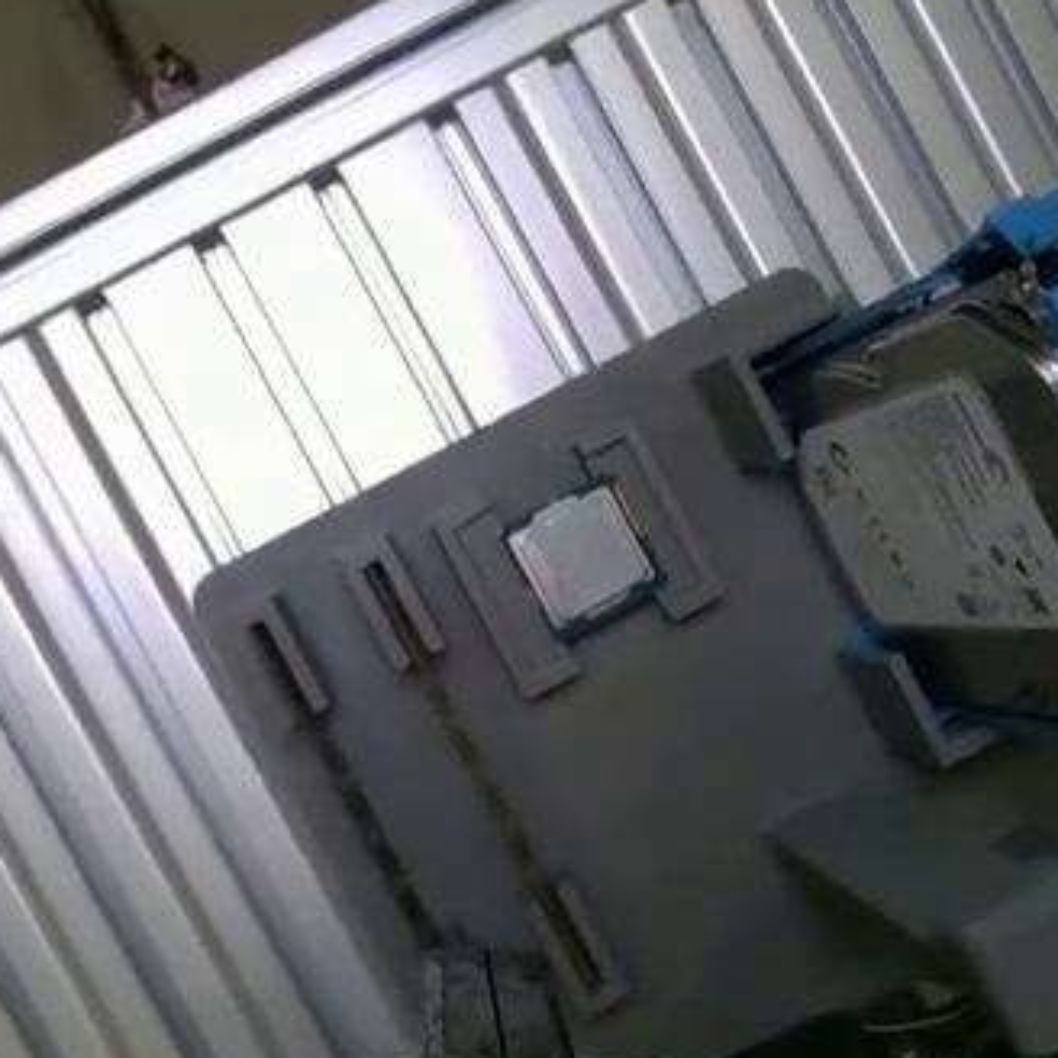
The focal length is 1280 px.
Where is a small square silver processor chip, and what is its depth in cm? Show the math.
Location: (582, 562)
Edge pixels: (530, 586), (633, 526)
Apparent size = sqrt((633 - 530)^2 + (586 - 526)^2) = 119 px
Actual size: about 3.4 cm
Distance from the camera = focal length * actual size / apparent size = 1280 * 3.4 / 119 = 36.6 cm
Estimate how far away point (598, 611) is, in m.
0.361
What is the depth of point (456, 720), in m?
0.369
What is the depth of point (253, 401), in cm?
37.6
